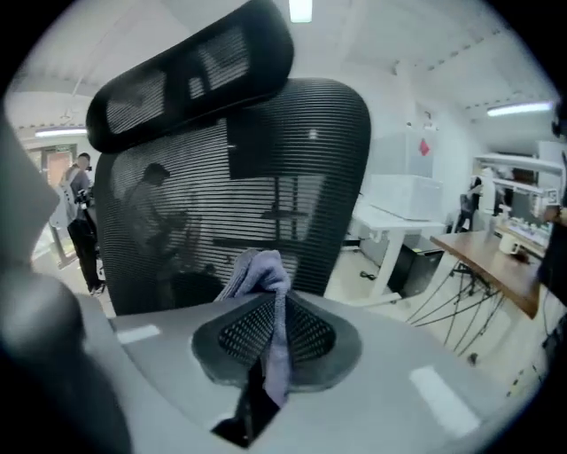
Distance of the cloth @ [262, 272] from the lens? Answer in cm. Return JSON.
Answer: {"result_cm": 9.9}
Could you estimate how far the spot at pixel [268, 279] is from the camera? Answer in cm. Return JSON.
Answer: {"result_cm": 10.0}
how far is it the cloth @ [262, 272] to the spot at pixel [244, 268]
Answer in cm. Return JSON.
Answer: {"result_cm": 1.5}
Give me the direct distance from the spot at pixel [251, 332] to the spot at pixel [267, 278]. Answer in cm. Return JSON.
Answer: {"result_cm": 4.0}
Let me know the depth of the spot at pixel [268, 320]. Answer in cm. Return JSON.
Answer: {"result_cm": 8.9}
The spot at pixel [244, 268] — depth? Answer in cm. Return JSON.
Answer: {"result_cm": 10.2}
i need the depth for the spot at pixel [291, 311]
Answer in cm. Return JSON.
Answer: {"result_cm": 9.2}
